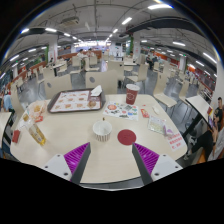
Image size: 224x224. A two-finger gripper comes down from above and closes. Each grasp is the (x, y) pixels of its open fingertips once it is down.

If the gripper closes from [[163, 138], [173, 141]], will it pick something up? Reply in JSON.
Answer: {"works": false, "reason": "misses"}

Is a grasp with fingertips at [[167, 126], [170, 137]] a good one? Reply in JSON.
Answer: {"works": true}

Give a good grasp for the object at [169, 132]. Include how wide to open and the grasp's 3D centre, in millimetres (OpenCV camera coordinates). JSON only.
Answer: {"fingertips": [[162, 131], [174, 134]], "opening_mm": 89, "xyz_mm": [320, 121, 409]}

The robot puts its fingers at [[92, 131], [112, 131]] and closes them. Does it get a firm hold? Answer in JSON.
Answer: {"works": true}

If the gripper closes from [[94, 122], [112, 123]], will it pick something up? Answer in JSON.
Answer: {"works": false, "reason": "slips"}

